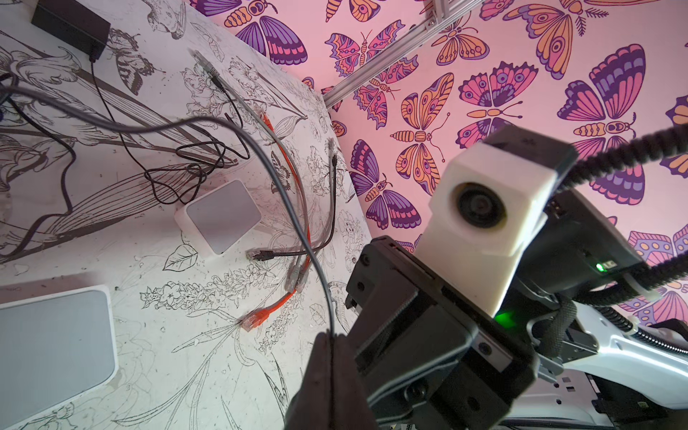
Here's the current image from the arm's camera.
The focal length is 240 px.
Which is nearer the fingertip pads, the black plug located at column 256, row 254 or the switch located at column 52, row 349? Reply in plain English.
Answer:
My pick is the switch.
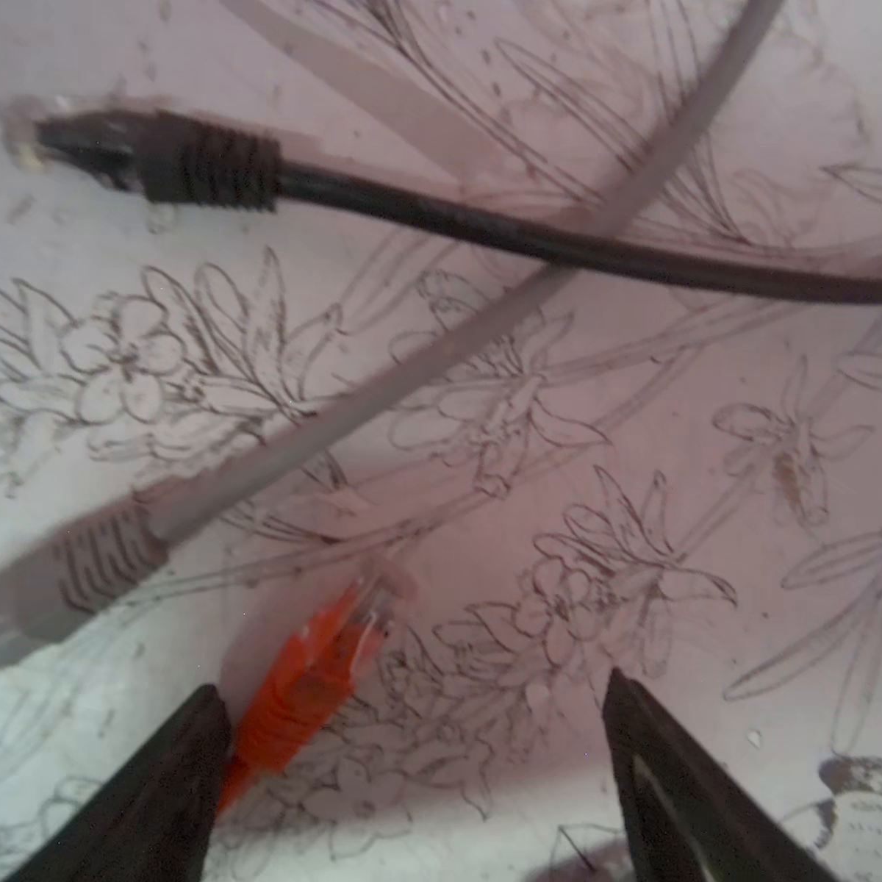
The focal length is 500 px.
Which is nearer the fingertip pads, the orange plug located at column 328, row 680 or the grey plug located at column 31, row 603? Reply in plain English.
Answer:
My pick is the orange plug.
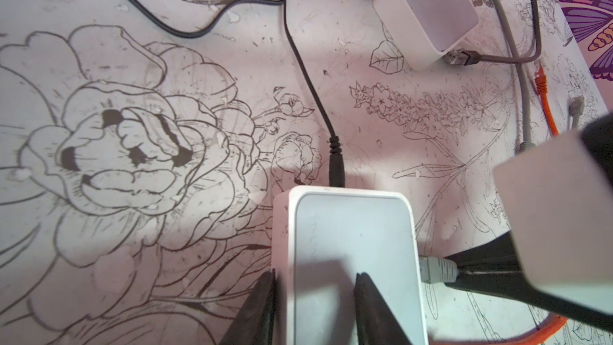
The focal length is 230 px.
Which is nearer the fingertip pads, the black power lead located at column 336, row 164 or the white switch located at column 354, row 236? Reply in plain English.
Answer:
My pick is the white switch.
